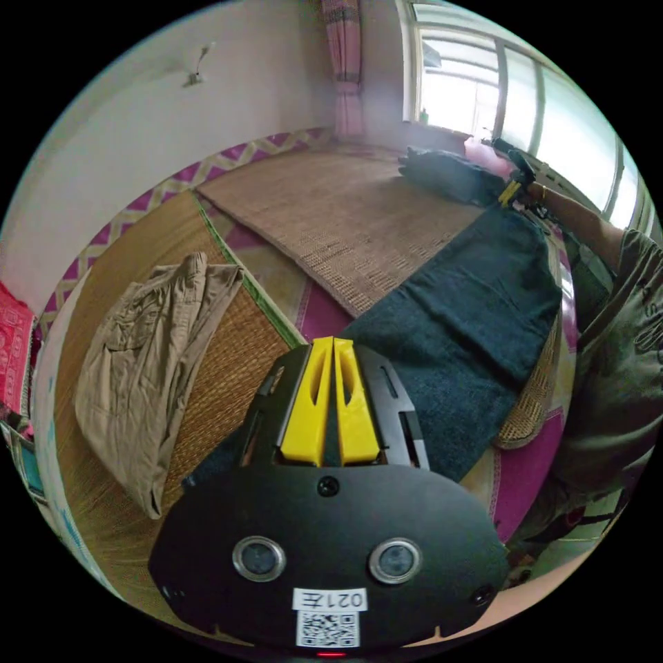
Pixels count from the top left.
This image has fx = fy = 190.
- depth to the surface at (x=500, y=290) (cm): 28
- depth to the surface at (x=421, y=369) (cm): 22
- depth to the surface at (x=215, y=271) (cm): 30
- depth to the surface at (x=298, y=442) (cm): 6
